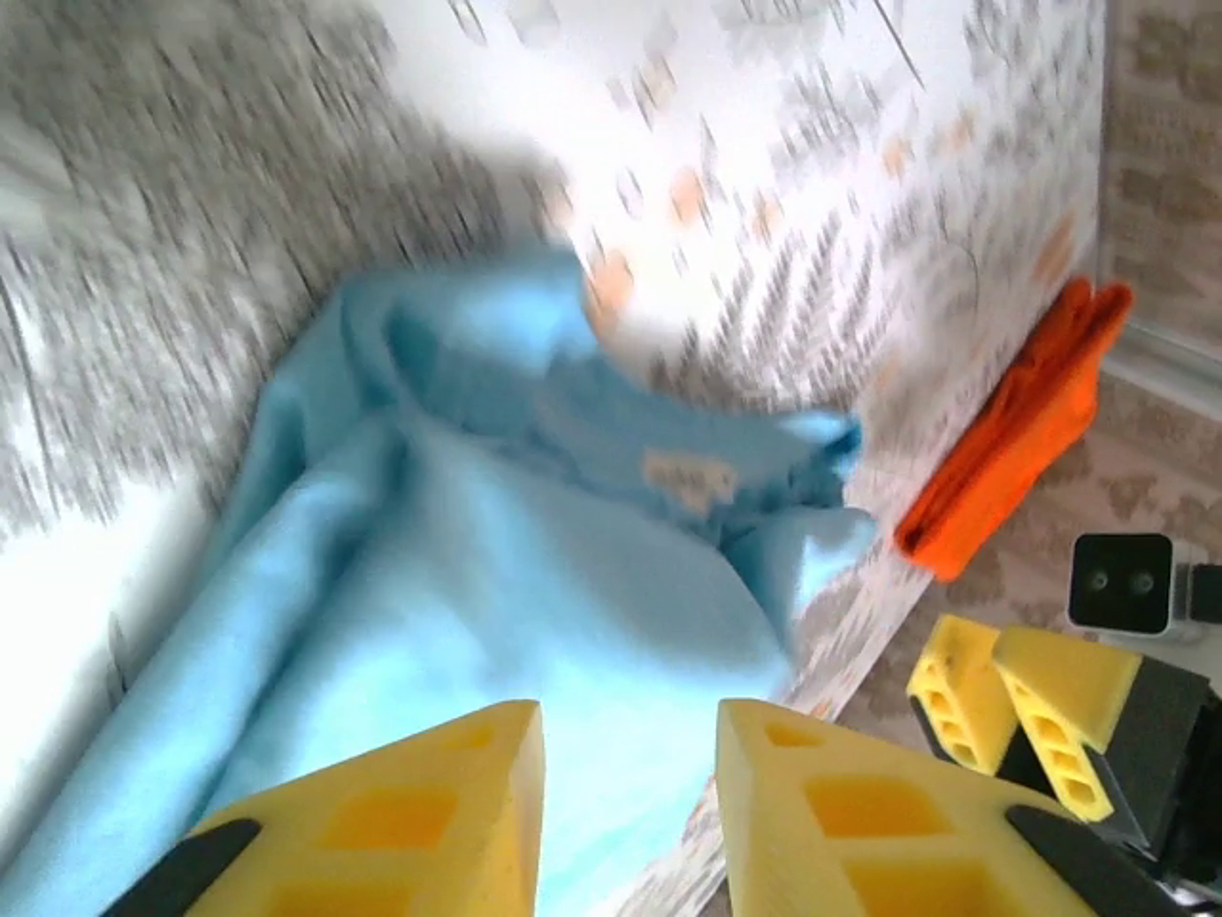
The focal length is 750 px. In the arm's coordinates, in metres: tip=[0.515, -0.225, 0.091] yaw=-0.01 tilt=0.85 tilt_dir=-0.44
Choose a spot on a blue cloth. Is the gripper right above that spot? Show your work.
Blue cloth: at (468, 520)
Spot straight below the gripper: (432, 553)
Error right in the picture ≈ 0.007 m
Error up in the picture ≈ 0.001 m
Picture right, in the arm's axes = (cos(yaw), sin(yaw)) = (cos(-0.01), sin(-0.01)) = (1.000, -0.010)
Picture up, in the arm's axes = (-sin(yaw), cos(yaw)) = (0.010, 1.000)
Move = error right * picture right + error up * picture up = 0.007 * (1.000, -0.010) + 0.001 * (0.010, 1.000) = (0.007, 0.001) m
Goal = tip + move = (0.515, -0.225) + (0.007, 0.001) = (0.522, -0.224) m
Length of the move = sqrt(0.007^2 + 0.001^2) = 0.007 m
Lined up (within 0.02 m)? 0.007 < 0.02, so yes
